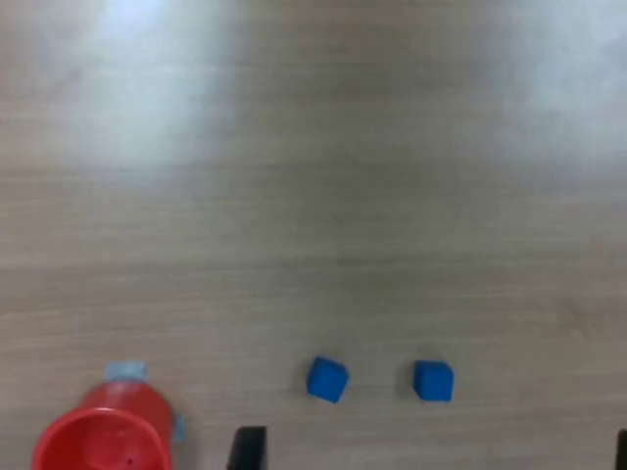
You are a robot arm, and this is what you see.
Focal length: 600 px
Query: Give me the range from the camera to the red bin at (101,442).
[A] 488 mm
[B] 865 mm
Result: A
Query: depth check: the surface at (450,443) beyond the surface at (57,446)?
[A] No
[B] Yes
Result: B
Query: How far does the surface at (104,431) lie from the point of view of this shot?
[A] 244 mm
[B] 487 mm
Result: B
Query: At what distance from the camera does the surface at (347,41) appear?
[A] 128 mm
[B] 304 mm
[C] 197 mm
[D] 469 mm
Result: D
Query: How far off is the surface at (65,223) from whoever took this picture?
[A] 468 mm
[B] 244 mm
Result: A
